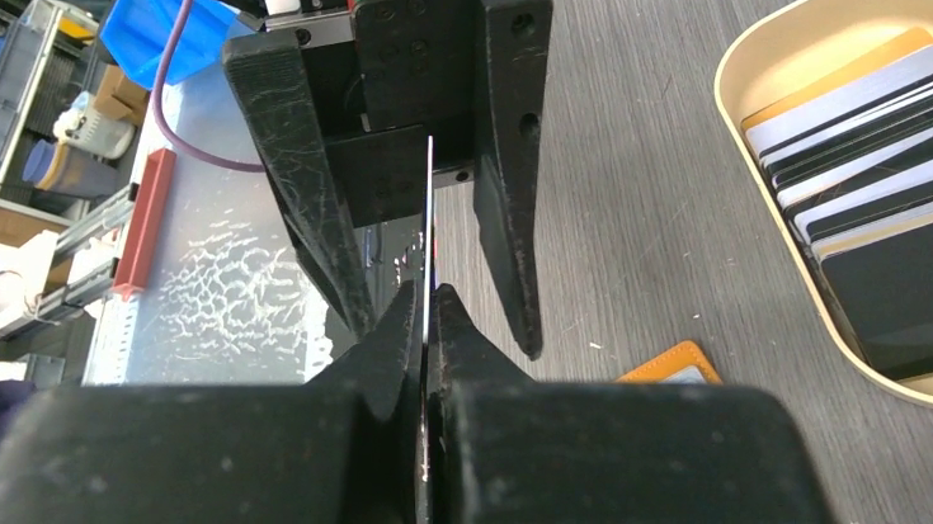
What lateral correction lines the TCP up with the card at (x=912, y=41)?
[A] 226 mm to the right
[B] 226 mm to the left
[A]
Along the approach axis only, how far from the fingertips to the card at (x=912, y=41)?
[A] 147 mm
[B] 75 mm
[A]
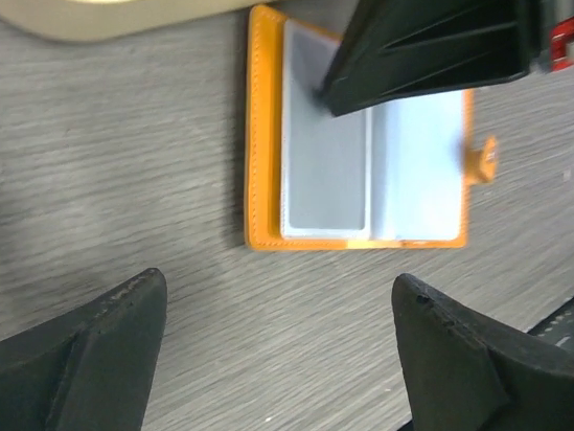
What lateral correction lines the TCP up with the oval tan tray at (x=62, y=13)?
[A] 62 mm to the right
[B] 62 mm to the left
[B]
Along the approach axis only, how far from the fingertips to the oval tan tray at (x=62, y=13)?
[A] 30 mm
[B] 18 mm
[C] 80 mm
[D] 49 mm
[D]
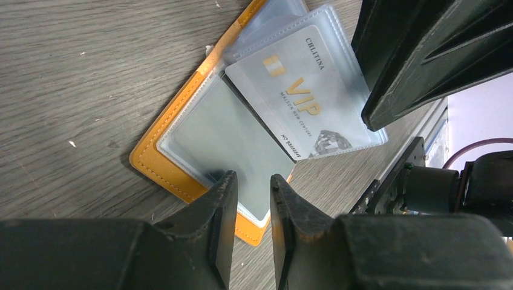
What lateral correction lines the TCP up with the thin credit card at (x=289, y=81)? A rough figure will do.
20 mm to the right
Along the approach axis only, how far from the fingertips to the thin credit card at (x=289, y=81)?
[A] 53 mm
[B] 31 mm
[B]
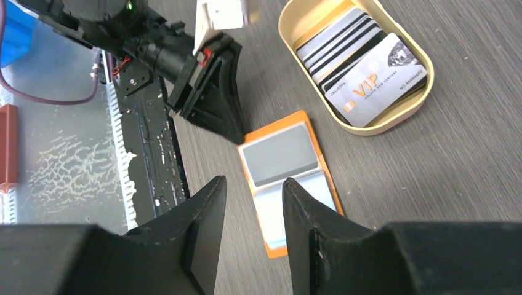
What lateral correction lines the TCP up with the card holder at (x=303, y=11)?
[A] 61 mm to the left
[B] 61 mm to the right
[B]
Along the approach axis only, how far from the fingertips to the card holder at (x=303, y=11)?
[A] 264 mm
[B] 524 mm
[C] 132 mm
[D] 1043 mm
[A]
